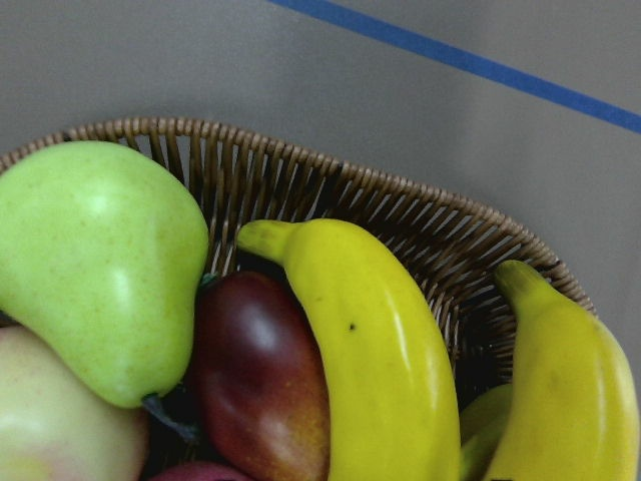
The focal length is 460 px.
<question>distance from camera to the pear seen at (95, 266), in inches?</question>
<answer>about 5in</answer>
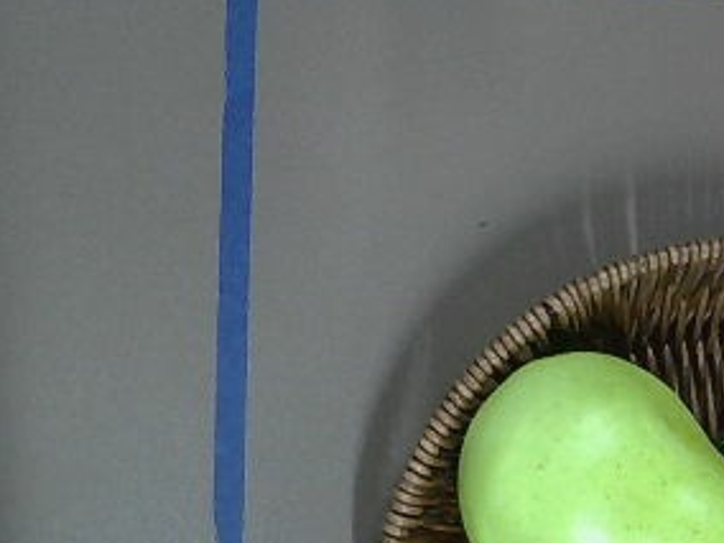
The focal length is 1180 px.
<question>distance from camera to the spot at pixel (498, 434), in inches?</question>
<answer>about 13in</answer>
